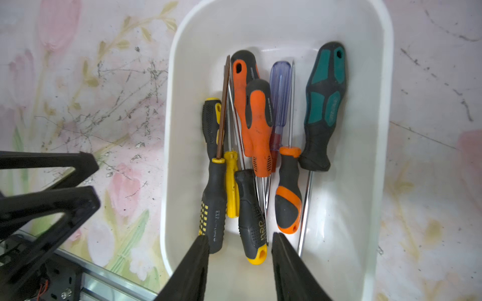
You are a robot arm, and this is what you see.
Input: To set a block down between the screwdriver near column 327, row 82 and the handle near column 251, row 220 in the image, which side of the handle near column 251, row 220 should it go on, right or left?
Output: right
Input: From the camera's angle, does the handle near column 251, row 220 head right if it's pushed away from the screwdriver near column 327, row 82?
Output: no
